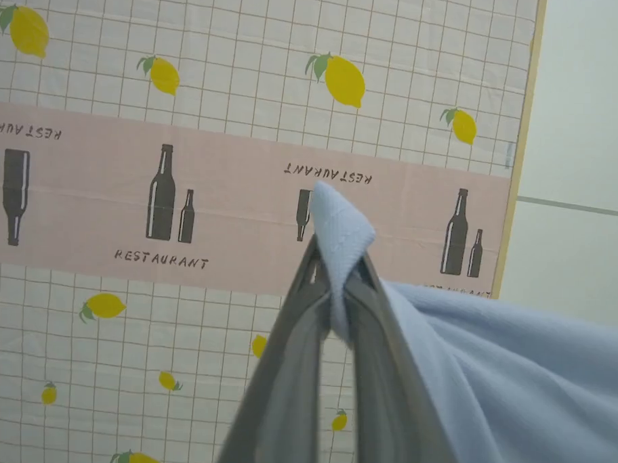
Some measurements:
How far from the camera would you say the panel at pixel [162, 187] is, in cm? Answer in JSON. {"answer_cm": 65.2}
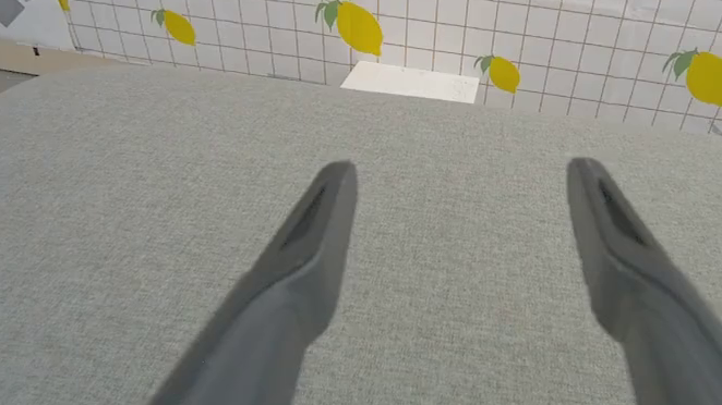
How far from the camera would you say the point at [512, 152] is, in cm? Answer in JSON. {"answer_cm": 34.0}
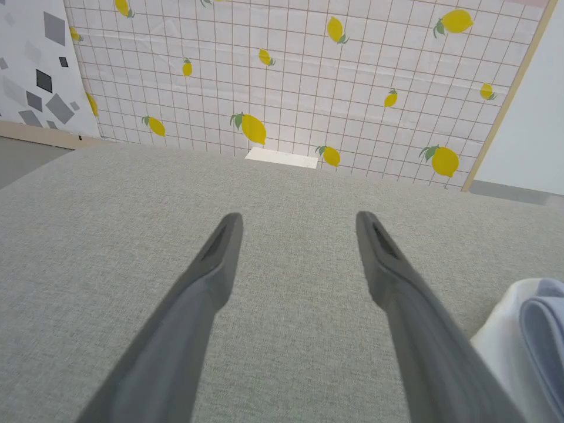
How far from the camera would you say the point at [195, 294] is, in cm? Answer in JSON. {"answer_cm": 7.6}
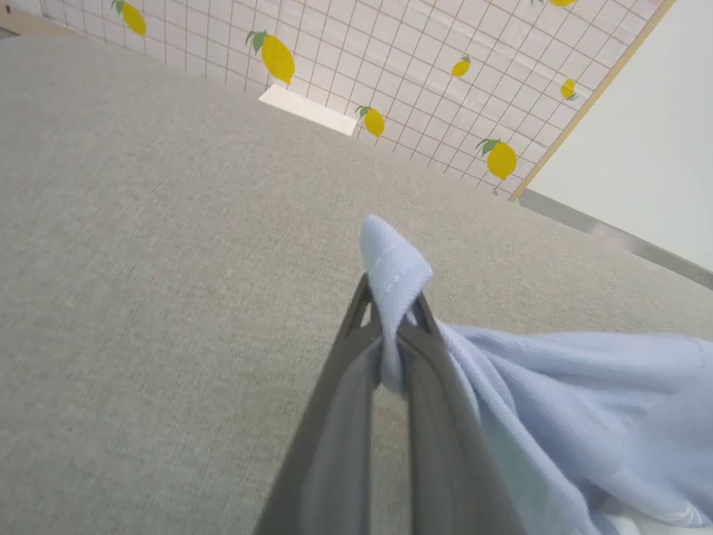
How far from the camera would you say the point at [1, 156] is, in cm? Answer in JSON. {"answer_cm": 23.9}
